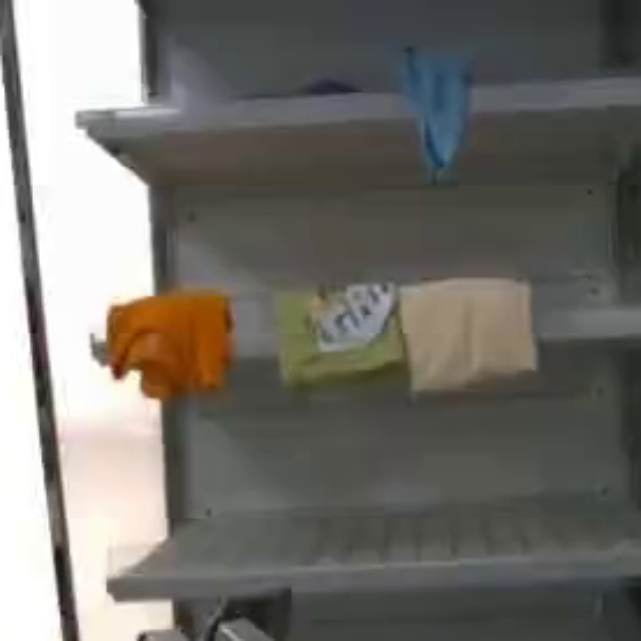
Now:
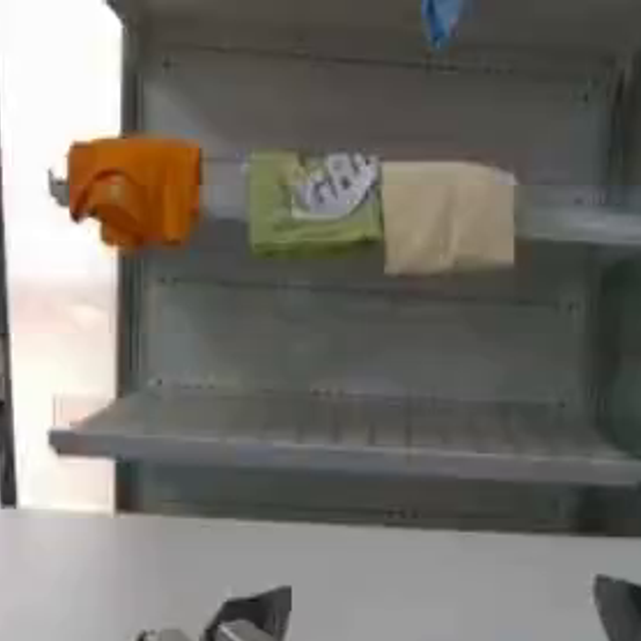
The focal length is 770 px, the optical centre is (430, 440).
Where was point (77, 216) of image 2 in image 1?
[118, 373]
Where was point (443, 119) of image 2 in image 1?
[454, 233]
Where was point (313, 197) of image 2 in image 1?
[337, 329]
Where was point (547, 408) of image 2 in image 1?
[590, 498]
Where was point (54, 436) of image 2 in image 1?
[111, 584]
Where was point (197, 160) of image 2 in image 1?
[226, 309]
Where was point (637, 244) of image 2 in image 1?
out of view
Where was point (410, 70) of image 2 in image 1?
[418, 193]
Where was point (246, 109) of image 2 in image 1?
[268, 249]
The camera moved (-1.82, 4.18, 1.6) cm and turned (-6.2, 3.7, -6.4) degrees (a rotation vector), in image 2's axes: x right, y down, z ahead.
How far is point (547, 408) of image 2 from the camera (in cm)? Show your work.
Same point in image 1: (590, 498)
Lens distortion: small
With the camera's turn undone = (590, 498) rotated by (6.2, -3.7, 6.4) degrees = (536, 429)
Shift in y = 429 − 408 = 21 px
Pixels from centre = 429 − 440 = -11 px
Depth = (focal length × move down − pixels from centre × move ahead) ÷ shift = (770 × 4.18 − (-11) × 1.6) ÷ 21 = (3218.6 − (-17.6)) ÷ 21 = 3236.2 ÷ 21 = 154.1 cm
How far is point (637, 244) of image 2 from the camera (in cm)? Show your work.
Same point in image 1: out of view, so can't triangulate
Depth ≈ 114.3 cm
